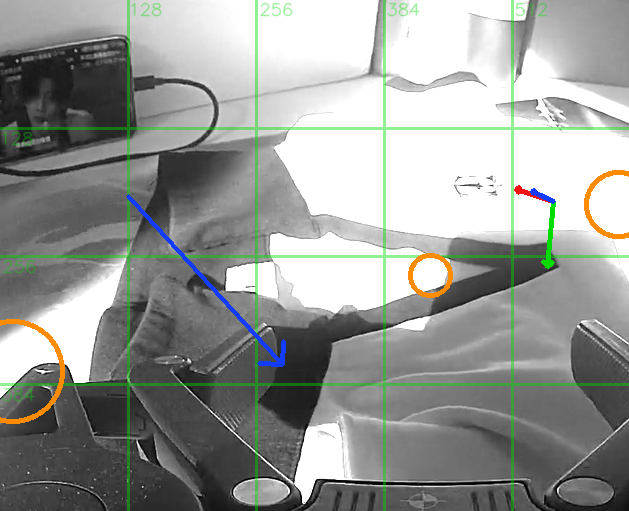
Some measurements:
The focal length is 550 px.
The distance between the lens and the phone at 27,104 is 0.335 m.
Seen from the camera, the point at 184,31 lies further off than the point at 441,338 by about 0.201 m.
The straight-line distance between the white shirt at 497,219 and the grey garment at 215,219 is 0.146 m.
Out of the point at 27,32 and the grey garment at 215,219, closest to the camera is the grey garment at 215,219.
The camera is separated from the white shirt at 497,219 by 0.283 m.
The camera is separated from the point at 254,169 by 0.306 m.
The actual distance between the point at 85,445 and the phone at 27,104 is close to 0.333 m.
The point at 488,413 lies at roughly 0.163 m from the camera.
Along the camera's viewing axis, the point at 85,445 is 0.074 m out.
